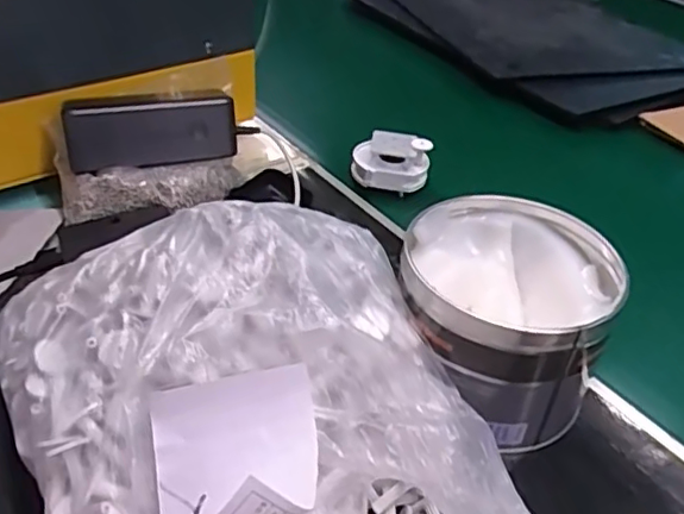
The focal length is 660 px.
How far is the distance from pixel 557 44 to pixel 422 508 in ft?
2.36

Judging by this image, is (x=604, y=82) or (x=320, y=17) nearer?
(x=604, y=82)

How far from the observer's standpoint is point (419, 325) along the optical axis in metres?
0.38

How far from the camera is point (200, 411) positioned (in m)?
0.30

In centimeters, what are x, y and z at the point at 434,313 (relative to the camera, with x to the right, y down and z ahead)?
(5.2, 3.1, 37.0)

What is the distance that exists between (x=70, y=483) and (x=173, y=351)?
2.97 inches

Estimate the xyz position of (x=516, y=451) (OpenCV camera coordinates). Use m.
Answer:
(0.105, 0.117, 0.402)

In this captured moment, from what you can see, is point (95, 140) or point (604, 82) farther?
point (604, 82)

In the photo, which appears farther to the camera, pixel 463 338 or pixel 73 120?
pixel 73 120

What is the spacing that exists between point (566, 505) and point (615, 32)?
805 mm

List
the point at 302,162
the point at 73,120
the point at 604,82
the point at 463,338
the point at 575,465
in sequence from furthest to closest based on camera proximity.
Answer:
1. the point at 604,82
2. the point at 302,162
3. the point at 73,120
4. the point at 575,465
5. the point at 463,338

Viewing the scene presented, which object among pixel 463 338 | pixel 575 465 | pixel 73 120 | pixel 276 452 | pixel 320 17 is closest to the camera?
pixel 276 452

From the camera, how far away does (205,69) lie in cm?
58.5

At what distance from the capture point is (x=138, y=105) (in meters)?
0.51

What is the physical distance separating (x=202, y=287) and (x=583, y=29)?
83.8 centimetres

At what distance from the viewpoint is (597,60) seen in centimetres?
88.8

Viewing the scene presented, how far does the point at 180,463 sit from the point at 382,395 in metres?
0.10

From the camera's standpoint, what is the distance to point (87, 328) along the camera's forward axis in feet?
1.08

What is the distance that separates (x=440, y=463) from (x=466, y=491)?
0.02m

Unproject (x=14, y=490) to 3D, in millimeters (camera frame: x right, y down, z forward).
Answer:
(-177, 126, 359)

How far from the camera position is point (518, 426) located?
387 mm

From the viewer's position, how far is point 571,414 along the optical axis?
1.362 ft

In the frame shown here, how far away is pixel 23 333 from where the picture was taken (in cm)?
35.1
